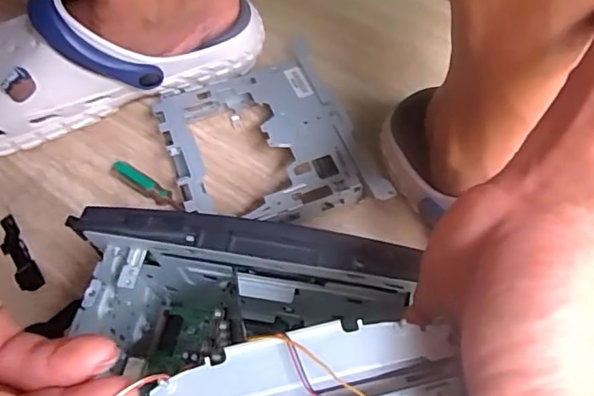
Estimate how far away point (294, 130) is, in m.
0.42
